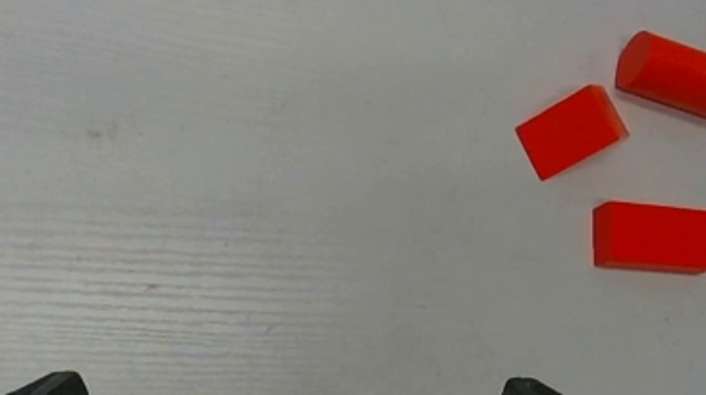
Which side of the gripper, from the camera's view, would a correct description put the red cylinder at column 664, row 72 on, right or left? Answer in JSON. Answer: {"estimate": "right"}
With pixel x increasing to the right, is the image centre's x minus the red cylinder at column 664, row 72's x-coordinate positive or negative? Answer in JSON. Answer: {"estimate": "negative"}
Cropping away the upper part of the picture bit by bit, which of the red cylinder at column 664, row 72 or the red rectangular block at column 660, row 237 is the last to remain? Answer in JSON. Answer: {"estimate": "the red rectangular block"}
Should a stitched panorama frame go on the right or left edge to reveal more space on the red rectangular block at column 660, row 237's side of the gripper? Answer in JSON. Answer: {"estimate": "right"}
